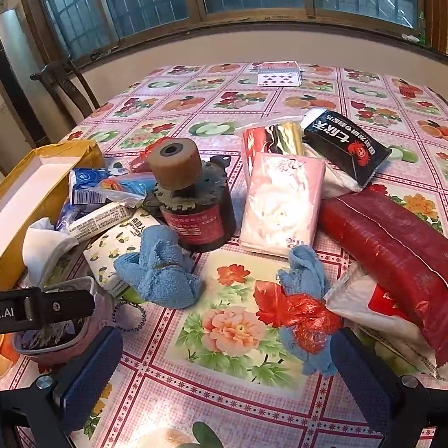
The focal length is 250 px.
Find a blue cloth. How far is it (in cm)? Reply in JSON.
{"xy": [160, 274], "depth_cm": 16.6}
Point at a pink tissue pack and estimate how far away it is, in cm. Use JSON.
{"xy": [285, 191], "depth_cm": 17.9}
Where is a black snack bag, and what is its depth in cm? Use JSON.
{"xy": [332, 134], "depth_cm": 23.0}
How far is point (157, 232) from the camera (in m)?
0.178
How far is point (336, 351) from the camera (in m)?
0.097
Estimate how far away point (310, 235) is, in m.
0.174
